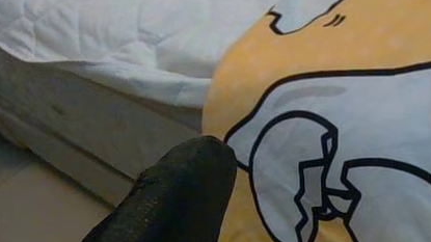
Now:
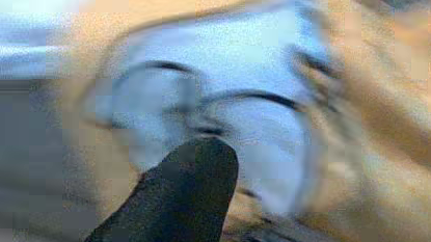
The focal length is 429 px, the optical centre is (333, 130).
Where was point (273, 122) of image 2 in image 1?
[414, 200]
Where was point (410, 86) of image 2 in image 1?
out of view
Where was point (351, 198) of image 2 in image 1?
out of view
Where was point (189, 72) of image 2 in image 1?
[333, 128]
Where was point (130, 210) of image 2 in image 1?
on the gripper
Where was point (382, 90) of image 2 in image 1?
out of view
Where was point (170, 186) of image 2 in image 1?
on the gripper
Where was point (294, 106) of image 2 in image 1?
out of view
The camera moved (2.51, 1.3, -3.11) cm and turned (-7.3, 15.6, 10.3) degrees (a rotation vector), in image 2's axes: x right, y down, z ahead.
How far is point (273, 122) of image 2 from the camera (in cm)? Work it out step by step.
Same point in image 1: (414, 200)
Lens distortion: small
Corrected for the turn = (414, 200) rotated by (7.3, -15.6, -10.3) degrees = (302, 139)
Parallax in x = 302 - 273 = 29 px
Pixels from centre = 302 - 333 = -31 px
Depth = (focal length * move right - pixels from centre * move ahead) / parallax = (429 * 2.51 - (-31) * (-3.11)) / 29 = (1076.79 - 96.41) / 29 = 980.38 / 29 = 33.8 cm
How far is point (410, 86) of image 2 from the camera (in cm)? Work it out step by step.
Same point in image 1: out of view, so can't triangulate
Depth by eye: about 33.0 cm
